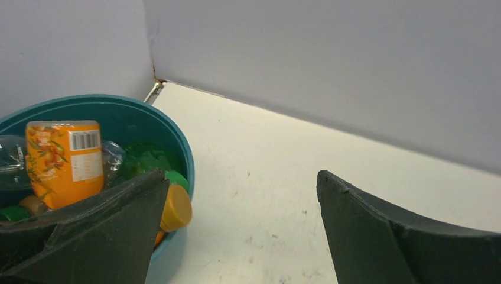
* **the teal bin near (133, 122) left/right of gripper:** left
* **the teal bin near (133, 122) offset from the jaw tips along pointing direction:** 6.4 in
